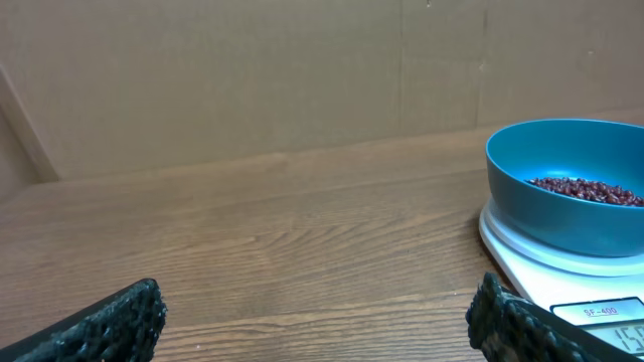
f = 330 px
Relative to my fingers, the blue bowl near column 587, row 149 is on my right.
The distance from the fingertips to the white scale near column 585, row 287 is 273 mm.
Along the gripper's pointing direction, the blue bowl lies ahead of the fingertips by 256 mm.
